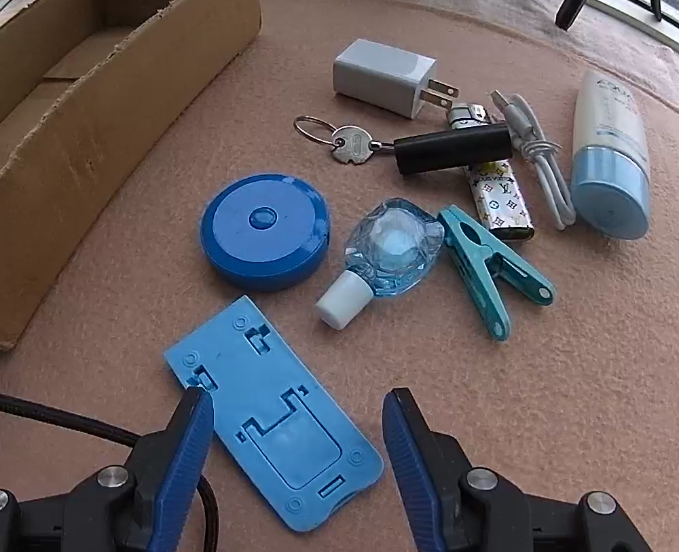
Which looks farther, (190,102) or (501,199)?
(190,102)

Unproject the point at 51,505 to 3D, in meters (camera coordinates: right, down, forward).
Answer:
(-0.058, 0.048, 0.062)

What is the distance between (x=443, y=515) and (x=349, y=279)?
0.088 meters

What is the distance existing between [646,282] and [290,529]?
7.23 inches

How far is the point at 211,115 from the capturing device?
20.6 centimetres

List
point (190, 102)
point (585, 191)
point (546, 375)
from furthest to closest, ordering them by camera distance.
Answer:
point (190, 102)
point (585, 191)
point (546, 375)

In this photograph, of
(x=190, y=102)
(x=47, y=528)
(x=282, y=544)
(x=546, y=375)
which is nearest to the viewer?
(x=47, y=528)

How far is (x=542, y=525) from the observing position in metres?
0.064

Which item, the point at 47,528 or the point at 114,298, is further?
the point at 114,298

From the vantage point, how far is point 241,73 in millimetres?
226

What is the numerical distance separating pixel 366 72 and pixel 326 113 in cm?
3.0

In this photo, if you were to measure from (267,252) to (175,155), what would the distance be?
0.285 feet

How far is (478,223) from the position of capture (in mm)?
172

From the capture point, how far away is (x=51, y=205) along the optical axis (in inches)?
5.25

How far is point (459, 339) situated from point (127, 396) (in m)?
0.121

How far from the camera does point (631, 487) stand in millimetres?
116

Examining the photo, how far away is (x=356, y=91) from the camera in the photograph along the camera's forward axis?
0.205m

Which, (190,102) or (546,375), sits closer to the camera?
(546,375)

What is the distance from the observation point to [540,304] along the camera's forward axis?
0.503ft

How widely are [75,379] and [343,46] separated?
9.49 inches

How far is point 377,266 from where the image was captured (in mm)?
146

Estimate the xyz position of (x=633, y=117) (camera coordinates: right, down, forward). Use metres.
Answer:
(0.171, -0.091, 0.184)

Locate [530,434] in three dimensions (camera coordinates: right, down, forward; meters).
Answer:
(0.068, 0.054, 0.128)
